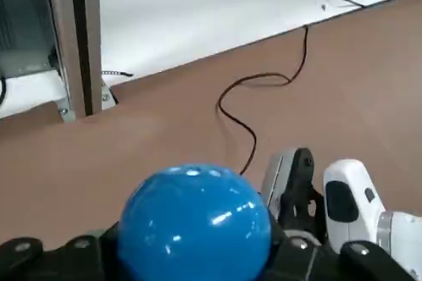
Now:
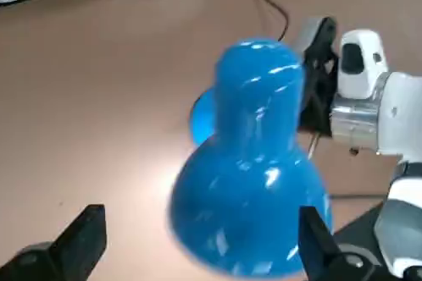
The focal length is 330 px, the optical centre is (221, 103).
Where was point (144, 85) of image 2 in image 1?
hidden
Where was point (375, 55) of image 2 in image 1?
[367, 191]
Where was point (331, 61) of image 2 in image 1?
[313, 201]
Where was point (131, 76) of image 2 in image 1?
[69, 223]
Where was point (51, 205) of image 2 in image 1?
out of view
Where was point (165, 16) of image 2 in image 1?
[115, 144]
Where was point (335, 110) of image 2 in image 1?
hidden
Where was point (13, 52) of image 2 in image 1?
out of view
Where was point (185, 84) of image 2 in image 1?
hidden
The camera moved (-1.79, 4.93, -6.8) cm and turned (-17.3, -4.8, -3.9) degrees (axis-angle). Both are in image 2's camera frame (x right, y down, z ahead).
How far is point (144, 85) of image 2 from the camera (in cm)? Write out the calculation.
Match in image 1: hidden, so can't triangulate
Depth ≈ 50.3 cm
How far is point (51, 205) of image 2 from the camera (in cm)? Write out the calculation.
Match in image 1: out of view, so can't triangulate
Depth ≈ 44.0 cm
